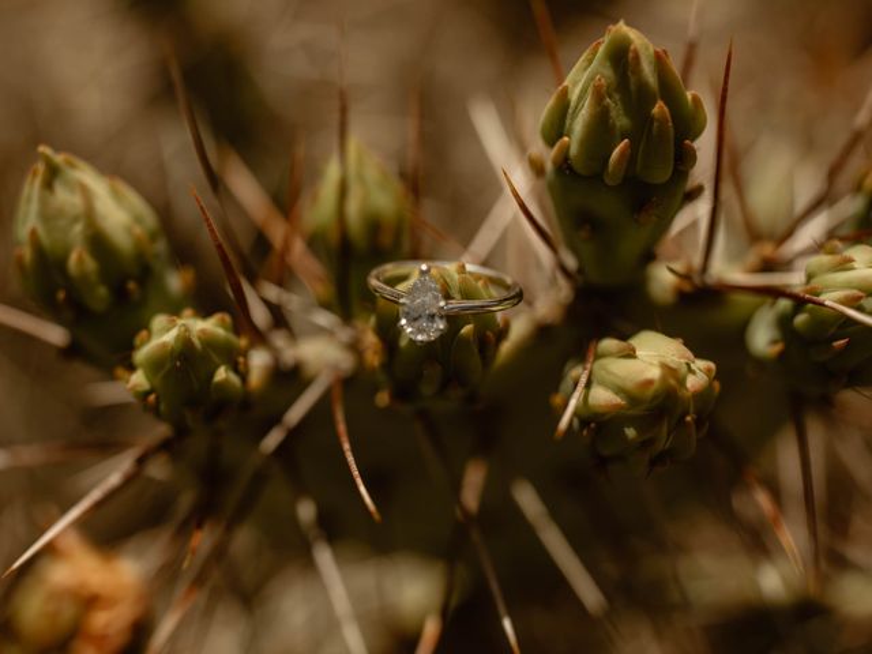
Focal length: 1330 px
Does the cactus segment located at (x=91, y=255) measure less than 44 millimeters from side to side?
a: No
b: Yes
b

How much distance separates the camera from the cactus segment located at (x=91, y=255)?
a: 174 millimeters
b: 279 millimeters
a

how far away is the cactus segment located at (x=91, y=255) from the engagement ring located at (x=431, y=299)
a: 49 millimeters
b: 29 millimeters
a

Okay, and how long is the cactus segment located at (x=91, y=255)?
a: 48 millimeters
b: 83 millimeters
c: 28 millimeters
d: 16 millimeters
c

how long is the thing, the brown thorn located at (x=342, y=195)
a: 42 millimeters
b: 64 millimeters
a

